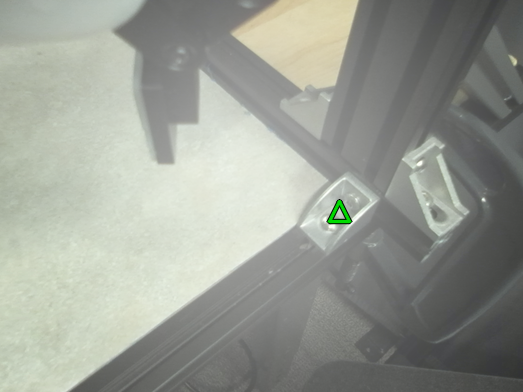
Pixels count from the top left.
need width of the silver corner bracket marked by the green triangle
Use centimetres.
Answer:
about 2.0 cm
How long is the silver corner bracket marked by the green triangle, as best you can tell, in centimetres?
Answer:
about 3.5 cm
